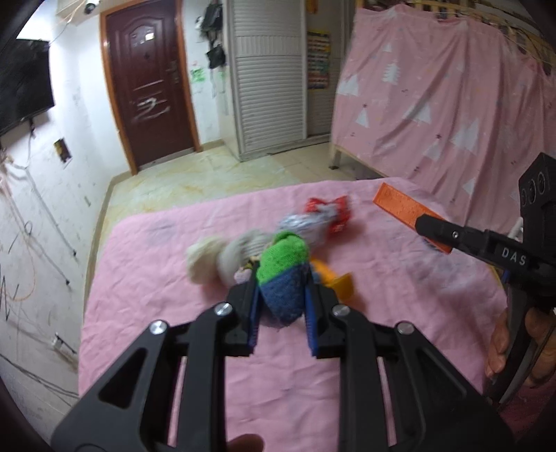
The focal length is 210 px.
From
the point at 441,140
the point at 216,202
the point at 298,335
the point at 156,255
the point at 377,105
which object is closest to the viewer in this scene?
the point at 298,335

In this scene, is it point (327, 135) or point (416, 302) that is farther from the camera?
point (327, 135)

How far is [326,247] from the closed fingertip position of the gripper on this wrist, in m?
0.14

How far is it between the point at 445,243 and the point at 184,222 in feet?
1.05

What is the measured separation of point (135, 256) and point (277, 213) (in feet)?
0.72

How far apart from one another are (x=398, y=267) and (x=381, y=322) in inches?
3.17

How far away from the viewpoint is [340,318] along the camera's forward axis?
2.78 inches

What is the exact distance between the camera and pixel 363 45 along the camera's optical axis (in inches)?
44.14

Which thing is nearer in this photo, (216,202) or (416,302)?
(416,302)

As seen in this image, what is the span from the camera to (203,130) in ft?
7.36

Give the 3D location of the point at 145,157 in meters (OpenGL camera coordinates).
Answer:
(-1.584, 0.728, -2.048)

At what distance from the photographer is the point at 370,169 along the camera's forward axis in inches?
66.09

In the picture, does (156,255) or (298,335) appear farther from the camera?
(156,255)

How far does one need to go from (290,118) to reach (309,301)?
2.22m

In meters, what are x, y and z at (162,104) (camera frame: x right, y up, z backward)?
(-1.287, 1.253, -1.807)

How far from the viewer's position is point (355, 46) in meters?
1.18

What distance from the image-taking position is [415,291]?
0.20 metres

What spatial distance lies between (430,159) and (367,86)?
69.2cm

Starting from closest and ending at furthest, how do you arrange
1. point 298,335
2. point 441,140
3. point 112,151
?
point 298,335 < point 441,140 < point 112,151

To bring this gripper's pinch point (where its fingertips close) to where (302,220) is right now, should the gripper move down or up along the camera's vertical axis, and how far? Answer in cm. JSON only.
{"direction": "up", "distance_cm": 3.5}

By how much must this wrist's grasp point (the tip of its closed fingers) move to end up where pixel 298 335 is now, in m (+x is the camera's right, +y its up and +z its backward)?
(0.016, -0.074, -0.051)

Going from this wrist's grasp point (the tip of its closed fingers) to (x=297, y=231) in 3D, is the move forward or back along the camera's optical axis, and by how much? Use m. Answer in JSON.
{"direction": "forward", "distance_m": 0.108}

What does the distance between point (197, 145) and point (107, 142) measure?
1.12 m

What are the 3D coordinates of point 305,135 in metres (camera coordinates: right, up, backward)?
(0.267, 0.941, -2.238)

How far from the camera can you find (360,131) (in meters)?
1.45

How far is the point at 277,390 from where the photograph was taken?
140mm

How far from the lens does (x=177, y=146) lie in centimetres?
219.5
